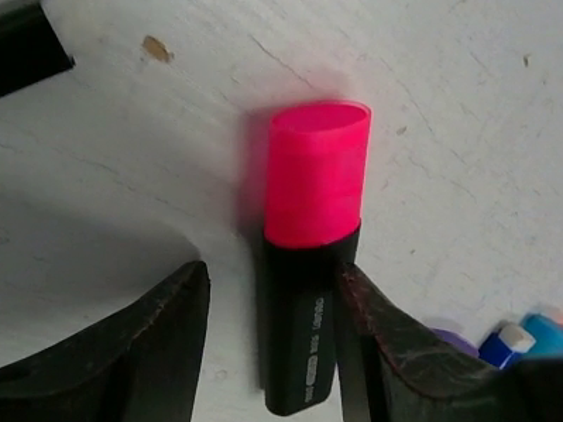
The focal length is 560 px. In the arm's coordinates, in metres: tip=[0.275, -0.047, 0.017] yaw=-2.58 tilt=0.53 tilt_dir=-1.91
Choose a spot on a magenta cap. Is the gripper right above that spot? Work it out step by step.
Magenta cap: pixel (318, 139)
Going straight down, the gripper lands at: (267, 273)
Gap right in the image ~ 0.009 m
Gap up in the image ~ 0.042 m
Image right, in the arm's axes = (cos(yaw), sin(yaw)) = (cos(-2.58), sin(-2.58)) = (-0.846, -0.533)
Image up, in the arm's axes = (-sin(yaw), cos(yaw)) = (0.533, -0.846)
Move = gap right * image right + gap up * image up = 0.009 * (-0.846, -0.533) + 0.042 * (0.533, -0.846) = (0.015, -0.040) m
Target = tip + move = (0.275, -0.047) + (0.015, -0.040) = (0.290, -0.087) m
Distance to move = sqrt(0.015**2 + (-0.040)**2) = 0.043 m
Lined up (within 0.02 m)? 0.043 >= 0.02, so no
